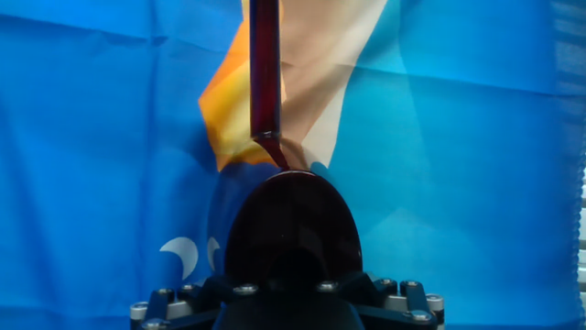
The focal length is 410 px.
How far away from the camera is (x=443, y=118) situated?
379mm

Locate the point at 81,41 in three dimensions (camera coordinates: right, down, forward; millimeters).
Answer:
(-179, -99, 346)

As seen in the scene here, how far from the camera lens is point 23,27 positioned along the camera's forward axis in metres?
0.342

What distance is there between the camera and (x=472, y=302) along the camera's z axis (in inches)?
14.47

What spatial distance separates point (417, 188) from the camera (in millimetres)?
371

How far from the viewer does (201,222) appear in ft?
1.130

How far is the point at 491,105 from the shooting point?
0.385 m

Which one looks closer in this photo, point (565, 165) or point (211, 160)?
point (211, 160)

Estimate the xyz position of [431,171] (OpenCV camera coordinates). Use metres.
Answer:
(0.123, 0.010, 0.374)

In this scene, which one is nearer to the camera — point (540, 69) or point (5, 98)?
point (5, 98)

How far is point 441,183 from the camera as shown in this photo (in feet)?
1.228

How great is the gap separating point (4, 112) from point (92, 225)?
0.382ft

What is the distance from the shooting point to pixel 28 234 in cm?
33.0

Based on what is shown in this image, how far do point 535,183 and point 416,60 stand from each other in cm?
15.8

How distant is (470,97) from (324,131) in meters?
0.141

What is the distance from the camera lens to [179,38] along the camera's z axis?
1.157 ft

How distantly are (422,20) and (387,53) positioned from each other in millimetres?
47

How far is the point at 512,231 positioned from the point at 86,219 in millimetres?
368

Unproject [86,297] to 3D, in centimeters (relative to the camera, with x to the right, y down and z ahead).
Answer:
(-16.7, 10.9, 33.2)

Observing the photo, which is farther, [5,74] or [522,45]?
[522,45]

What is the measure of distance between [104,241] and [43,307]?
0.225 feet
